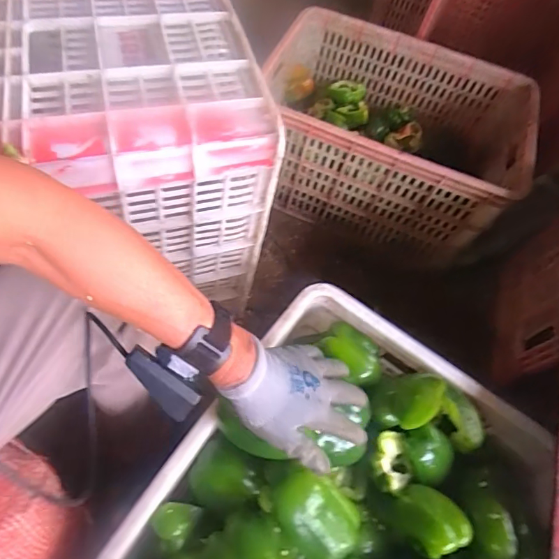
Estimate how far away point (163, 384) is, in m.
0.353
